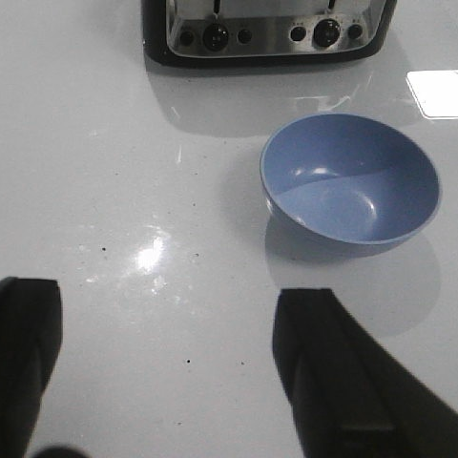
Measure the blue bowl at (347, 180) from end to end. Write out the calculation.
True size ≈ 13.2 cm
Endpoints: (270, 138), (425, 224)
Size in pixels = √((425 − 270)² + (224 − 138)²) = 177 px
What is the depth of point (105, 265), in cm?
38.1
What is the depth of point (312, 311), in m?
0.104
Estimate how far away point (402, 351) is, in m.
0.334
